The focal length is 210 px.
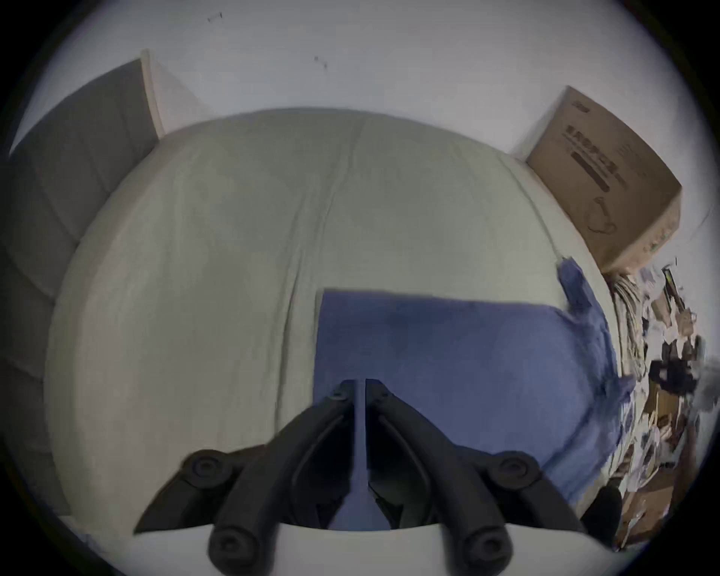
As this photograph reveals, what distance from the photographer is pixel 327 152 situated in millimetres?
359

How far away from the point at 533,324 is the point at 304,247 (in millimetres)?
324

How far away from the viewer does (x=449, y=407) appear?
0.171 metres

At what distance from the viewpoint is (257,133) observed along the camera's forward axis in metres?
0.389

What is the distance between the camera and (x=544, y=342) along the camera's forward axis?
223 millimetres

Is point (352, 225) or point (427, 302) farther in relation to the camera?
point (352, 225)

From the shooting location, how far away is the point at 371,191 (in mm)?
308

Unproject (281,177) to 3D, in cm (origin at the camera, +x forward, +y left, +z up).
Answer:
(30.1, 12.8, 18.2)

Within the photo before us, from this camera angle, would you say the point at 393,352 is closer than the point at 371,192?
Yes

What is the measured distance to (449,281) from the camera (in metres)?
0.248

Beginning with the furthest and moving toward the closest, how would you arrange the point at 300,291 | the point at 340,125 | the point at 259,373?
the point at 340,125 → the point at 300,291 → the point at 259,373

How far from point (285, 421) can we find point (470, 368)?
186 millimetres

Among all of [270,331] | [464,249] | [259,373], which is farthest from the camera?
[464,249]

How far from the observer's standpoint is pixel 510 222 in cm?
34.9

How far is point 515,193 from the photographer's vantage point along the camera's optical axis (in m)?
0.434

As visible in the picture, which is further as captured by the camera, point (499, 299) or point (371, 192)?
point (371, 192)

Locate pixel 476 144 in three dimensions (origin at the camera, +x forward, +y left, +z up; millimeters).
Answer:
(578, -417, 521)

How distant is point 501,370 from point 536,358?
0.074 meters

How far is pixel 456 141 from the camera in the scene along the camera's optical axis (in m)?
0.536

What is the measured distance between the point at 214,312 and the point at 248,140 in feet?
1.382

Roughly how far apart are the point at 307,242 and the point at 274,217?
0.066m

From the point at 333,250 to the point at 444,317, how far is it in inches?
5.77

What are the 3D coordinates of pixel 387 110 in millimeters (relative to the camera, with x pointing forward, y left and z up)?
(539, -91, 591)
